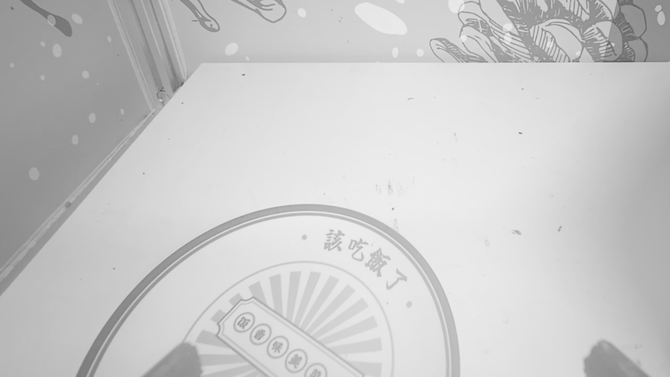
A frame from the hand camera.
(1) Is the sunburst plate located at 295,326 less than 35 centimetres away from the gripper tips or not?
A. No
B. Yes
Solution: B.
